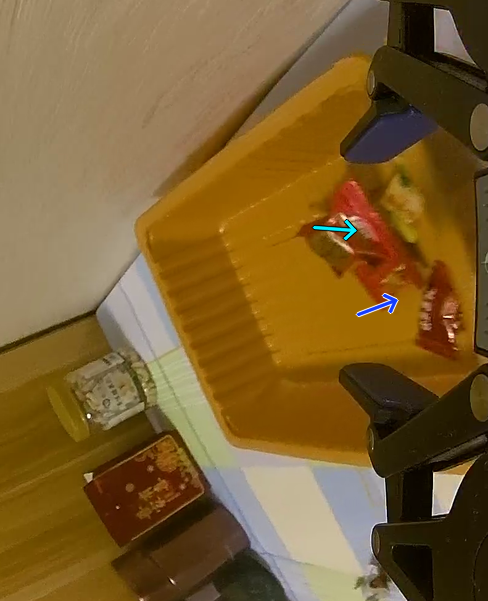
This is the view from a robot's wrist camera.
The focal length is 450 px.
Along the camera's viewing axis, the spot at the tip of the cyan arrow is 25.3 cm out.
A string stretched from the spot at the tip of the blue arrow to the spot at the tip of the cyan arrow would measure 6.3 cm.
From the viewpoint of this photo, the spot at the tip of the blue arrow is 28.7 cm away.
